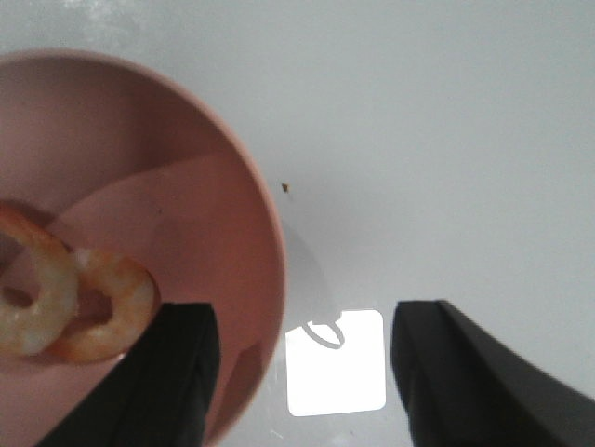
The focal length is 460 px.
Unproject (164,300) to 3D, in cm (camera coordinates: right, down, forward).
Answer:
(-5.5, 3.7, 19.3)

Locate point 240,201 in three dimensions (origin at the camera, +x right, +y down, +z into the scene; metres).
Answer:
(-0.020, -0.004, 0.165)

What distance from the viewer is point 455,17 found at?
22.0cm

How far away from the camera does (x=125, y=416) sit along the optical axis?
2.94 inches

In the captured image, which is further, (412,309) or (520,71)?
(520,71)

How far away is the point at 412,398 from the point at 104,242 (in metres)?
0.141

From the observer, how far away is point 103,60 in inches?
5.65

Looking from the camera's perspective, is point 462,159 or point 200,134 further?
point 462,159

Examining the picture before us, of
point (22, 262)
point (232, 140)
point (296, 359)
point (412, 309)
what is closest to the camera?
point (412, 309)

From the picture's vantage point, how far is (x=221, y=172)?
0.166 m

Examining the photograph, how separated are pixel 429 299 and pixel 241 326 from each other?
0.322 feet

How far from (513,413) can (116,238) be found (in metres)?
0.161

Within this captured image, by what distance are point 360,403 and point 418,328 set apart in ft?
0.424

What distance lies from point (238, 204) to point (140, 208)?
0.162 ft

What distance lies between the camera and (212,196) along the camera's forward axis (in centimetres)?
17.5

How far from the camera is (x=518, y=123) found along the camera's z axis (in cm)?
22.2

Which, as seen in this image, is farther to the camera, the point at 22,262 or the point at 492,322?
the point at 492,322

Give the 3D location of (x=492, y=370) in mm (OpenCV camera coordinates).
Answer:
(34, 27, 80)

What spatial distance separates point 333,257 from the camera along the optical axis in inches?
8.33

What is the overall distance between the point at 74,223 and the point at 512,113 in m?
0.204

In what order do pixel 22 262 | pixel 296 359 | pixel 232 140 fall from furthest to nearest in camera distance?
pixel 296 359
pixel 22 262
pixel 232 140

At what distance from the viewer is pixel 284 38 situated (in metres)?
0.210

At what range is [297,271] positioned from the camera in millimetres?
210
